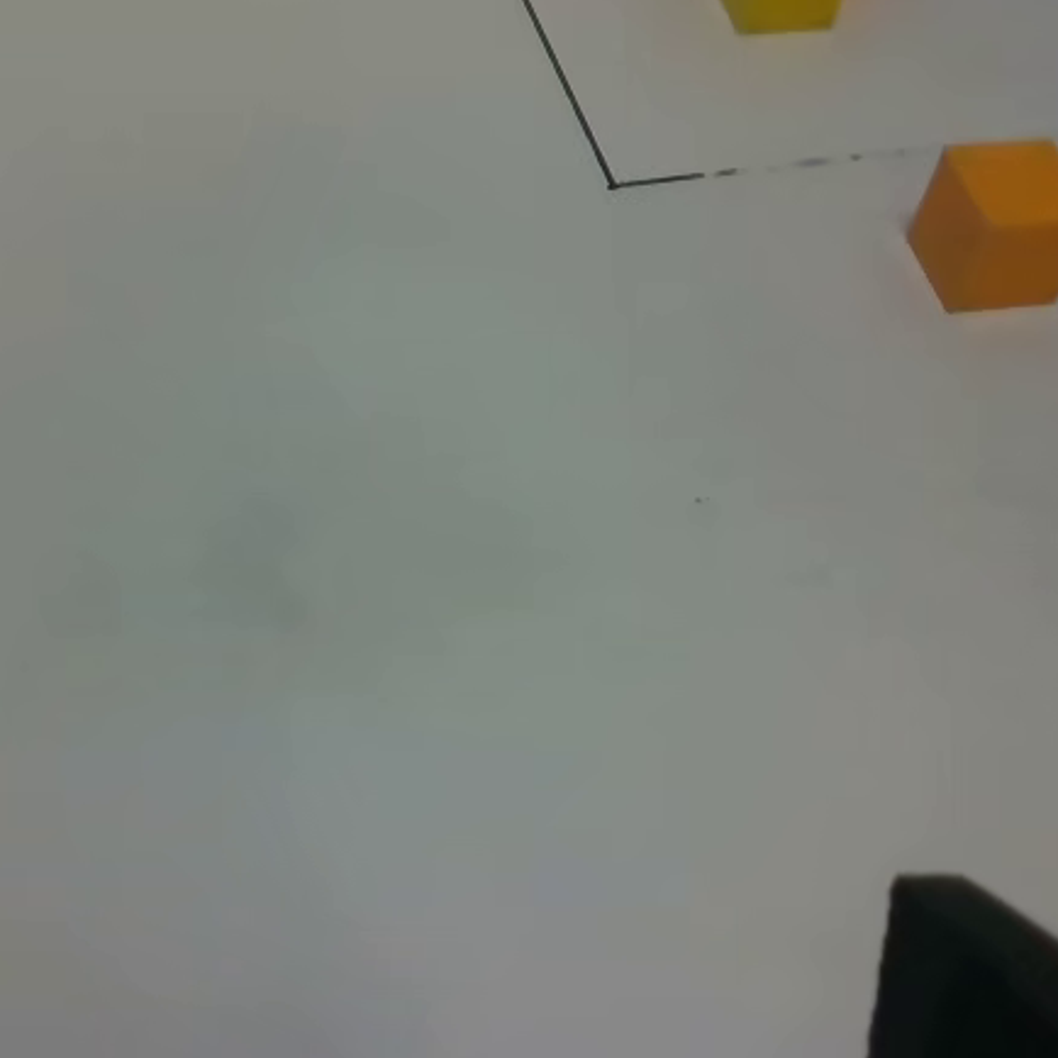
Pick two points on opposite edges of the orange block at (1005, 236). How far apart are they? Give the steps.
Actual size ~ 5.1 cm
Endpoints: (998, 145), (1011, 305)
Size in pixels = sqrt((1011 - 998)**2 + (305 - 145)**2) = 161 px
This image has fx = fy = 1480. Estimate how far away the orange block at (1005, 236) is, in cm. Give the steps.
Distance from the camera = focal length * actual size / size in pixels = 1480 * 5.1 / 161 = 46.9 cm
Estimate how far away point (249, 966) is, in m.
0.361
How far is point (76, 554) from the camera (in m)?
0.434
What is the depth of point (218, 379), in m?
0.475
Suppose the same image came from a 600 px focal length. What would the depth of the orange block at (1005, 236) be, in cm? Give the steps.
Distance from the camera = focal length * actual size / size in pixels = 600 * 5.1 / 161 = 19.0 cm
